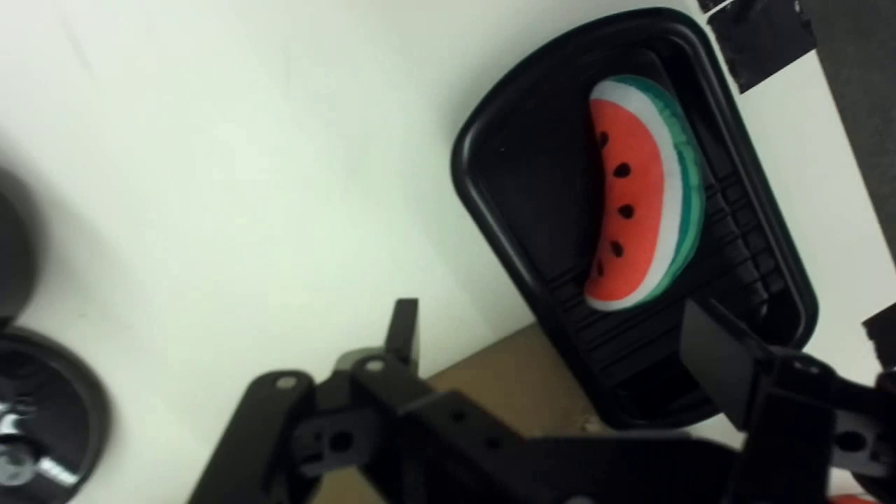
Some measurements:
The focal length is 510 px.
The real-world distance between the watermelon at pixel (644, 203) and the black tray at pixel (540, 174) is approximately 2.4 inches.
The overall length of the watermelon works out to 4.9 inches.
Relative to the camera, the watermelon sits at a depth of 10.9 inches.
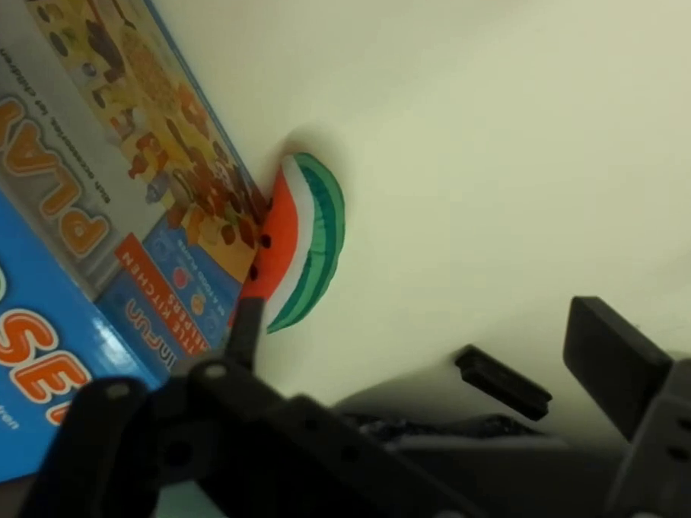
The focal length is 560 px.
Relative to the camera, the watermelon sits at a depth of 12.3 inches.
